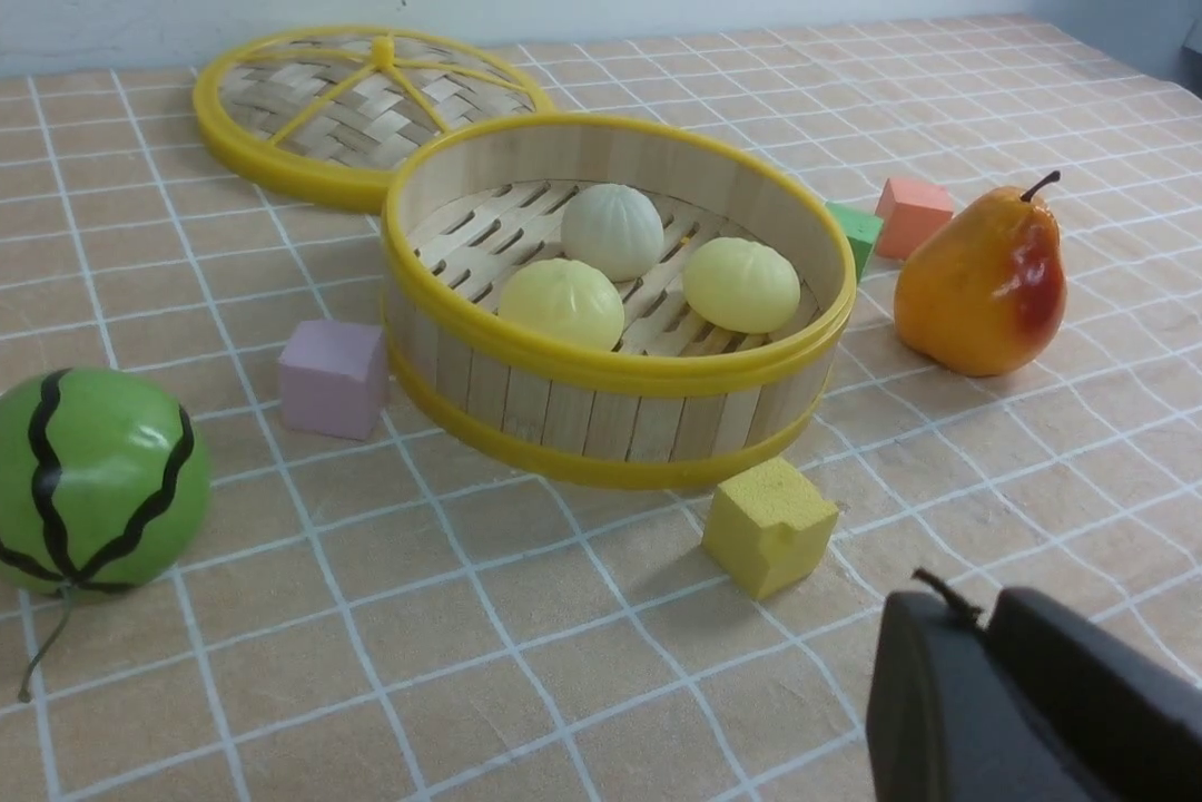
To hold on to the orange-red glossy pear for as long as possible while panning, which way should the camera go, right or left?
right
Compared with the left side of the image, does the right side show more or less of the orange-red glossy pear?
more
